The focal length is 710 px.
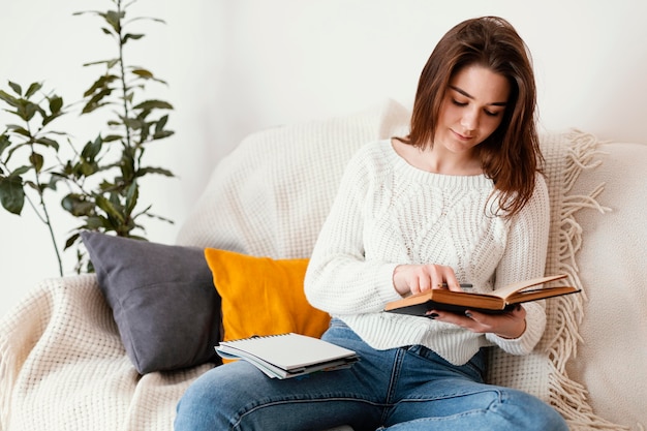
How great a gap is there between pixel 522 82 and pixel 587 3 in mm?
543

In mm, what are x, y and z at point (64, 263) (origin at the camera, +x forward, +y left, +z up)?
(2551, 928, -170)

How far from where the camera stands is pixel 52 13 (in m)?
2.33

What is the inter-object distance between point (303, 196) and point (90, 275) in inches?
21.7

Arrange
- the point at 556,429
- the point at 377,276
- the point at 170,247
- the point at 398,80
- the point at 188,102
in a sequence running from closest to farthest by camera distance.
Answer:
the point at 556,429 < the point at 377,276 < the point at 170,247 < the point at 398,80 < the point at 188,102

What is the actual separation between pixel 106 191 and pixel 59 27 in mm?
665

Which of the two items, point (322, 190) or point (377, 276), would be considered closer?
point (377, 276)

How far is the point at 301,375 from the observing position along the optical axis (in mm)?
1245

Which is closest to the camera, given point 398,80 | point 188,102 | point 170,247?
point 170,247

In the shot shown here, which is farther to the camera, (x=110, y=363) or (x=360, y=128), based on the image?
(x=360, y=128)

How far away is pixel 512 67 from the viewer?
53.9 inches

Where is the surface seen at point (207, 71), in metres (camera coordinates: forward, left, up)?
(2.36, 0.39, 0.48)

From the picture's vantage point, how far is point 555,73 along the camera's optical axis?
1.82 metres

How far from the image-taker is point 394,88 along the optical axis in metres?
2.06

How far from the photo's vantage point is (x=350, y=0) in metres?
2.09

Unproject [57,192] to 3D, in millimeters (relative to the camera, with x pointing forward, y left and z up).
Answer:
(2453, 917, 78)

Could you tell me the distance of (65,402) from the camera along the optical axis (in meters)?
1.43

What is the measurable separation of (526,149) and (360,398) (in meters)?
0.61

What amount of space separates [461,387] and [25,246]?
1745 millimetres

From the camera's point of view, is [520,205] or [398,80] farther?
[398,80]

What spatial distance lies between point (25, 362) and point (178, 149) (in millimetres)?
1103

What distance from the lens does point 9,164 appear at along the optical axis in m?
2.38

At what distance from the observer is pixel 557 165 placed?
5.20 ft
